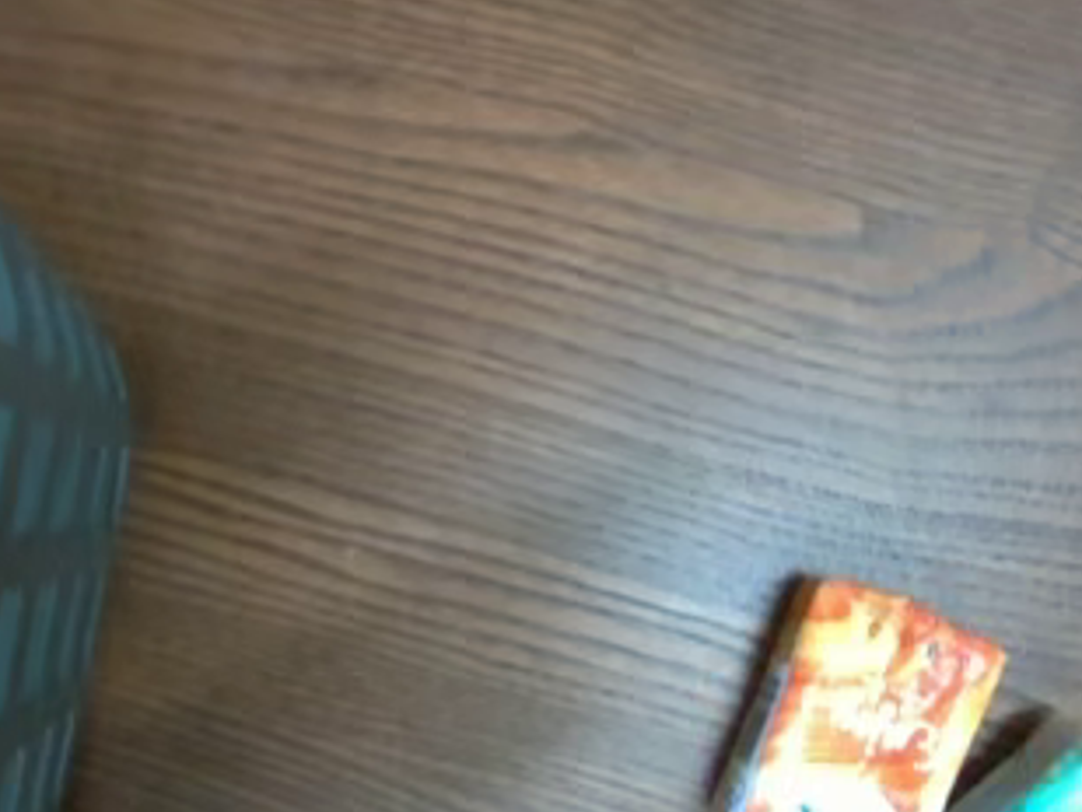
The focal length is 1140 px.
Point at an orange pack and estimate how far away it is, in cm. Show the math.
Location: (866, 712)
Endpoints: (762, 697), (953, 775)
Span in pixels = sqrt((953 - 762)^2 + (775 - 697)^2) = 206 px
True span ≈ 5.4 cm
Depth = focal length * true span / span in pixels = 1140 * 5.4 / 206 = 29.9 cm
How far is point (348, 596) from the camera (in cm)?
33.4
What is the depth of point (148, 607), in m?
0.34
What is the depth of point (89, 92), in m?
0.34
